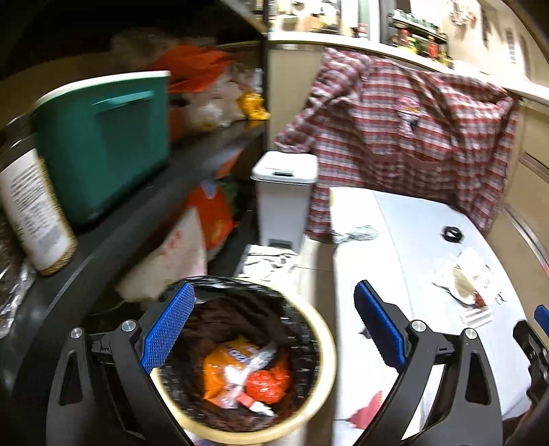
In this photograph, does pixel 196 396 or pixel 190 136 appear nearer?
pixel 196 396

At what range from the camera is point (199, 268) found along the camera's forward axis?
18.22 inches

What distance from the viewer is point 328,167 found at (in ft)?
2.528

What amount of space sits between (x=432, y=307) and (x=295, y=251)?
571 millimetres

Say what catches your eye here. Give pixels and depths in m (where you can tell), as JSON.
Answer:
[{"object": "jar", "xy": [31, 213]}, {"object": "white pedal bin", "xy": [285, 196], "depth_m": 0.656}, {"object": "plaid shirt", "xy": [412, 137], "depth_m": 0.594}, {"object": "cloth", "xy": [271, 261], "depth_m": 0.765}, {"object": "green box", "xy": [103, 144], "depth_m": 0.164}, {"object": "cream bin", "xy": [326, 360], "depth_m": 0.242}]

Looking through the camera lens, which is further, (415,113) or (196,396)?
(415,113)

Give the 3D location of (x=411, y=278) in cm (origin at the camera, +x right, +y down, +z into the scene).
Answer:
(25.5, 10.3, 32.7)

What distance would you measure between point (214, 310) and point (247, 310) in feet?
0.188

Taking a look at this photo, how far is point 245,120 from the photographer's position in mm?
712

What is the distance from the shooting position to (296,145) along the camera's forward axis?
75.6 cm

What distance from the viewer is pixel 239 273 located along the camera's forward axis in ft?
2.217

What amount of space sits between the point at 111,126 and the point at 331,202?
518mm

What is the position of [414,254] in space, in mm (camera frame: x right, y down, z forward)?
(298, 68, 378)

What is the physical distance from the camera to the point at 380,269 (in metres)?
0.348

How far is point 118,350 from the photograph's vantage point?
0.049 metres

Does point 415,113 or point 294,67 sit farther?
point 294,67

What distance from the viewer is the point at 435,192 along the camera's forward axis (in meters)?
0.626

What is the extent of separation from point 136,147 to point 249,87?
59.5 cm
